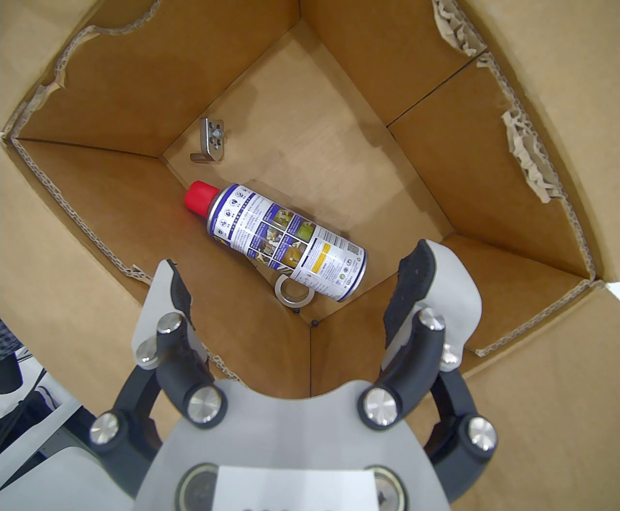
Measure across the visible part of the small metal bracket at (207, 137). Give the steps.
True size ≈ 4.4 cm
Edges: (206, 162), (209, 118)
Size in pixels = sqrt((209 - 206)^2 + (162 - 118)^2) = 44 px
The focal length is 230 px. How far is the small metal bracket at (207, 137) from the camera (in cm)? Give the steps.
Depth = focal length * true size / size in pixels = 230 * 4.4 / 44 = 23.0 cm
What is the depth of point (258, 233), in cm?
21.6
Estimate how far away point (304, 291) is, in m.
0.297
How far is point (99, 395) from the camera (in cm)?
16.3
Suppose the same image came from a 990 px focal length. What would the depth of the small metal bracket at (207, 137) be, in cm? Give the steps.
Depth = focal length * true size / size in pixels = 990 * 4.4 / 44 = 99.0 cm
